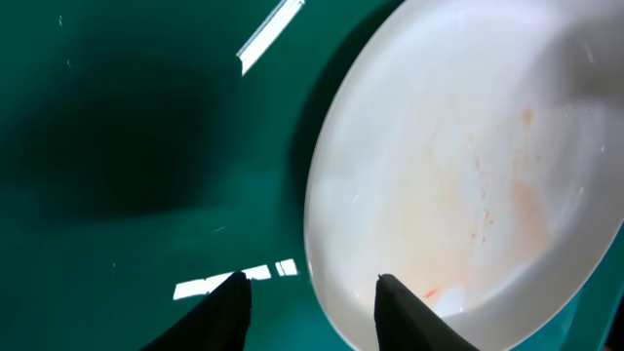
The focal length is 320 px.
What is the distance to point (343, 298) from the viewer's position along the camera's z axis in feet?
0.447

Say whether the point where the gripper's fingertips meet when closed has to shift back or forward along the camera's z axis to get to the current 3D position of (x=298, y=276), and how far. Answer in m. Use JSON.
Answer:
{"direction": "forward", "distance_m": 0.042}

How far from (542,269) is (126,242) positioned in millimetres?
218

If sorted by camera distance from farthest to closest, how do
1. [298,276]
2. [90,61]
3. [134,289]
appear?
[298,276], [134,289], [90,61]

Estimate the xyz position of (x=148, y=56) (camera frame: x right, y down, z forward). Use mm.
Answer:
(-51, -37, 97)

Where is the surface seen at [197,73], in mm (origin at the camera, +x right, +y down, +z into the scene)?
(-38, -34, 103)

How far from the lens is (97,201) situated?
0.341 feet

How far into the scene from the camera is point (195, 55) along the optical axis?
101 mm

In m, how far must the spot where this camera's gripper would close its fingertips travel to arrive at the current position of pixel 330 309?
0.040

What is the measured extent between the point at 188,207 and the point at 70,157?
0.039m

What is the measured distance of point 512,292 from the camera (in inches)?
7.20

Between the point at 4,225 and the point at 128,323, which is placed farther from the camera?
the point at 128,323

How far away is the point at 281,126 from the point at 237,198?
32 millimetres

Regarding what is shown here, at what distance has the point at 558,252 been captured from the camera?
0.186 m

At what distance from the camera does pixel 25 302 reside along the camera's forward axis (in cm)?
10.5

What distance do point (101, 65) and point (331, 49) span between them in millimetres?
74

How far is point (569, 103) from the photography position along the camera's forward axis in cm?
15.3

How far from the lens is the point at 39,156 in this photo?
0.095 meters

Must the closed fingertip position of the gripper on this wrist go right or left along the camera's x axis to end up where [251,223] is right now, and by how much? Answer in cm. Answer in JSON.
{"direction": "left", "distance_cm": 2.3}

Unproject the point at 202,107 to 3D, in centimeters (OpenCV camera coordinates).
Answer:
(-3.7, -2.3, 10.6)

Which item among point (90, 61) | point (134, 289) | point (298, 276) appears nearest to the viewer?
point (90, 61)

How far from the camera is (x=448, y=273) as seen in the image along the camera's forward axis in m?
0.160

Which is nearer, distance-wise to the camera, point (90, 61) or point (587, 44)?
point (90, 61)

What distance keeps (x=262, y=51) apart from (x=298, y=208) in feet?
0.198

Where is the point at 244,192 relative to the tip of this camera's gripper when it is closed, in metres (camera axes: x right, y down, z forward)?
(-0.025, -0.028, 0.024)

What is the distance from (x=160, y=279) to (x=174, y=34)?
0.283 feet

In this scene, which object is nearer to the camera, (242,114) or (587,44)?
(242,114)
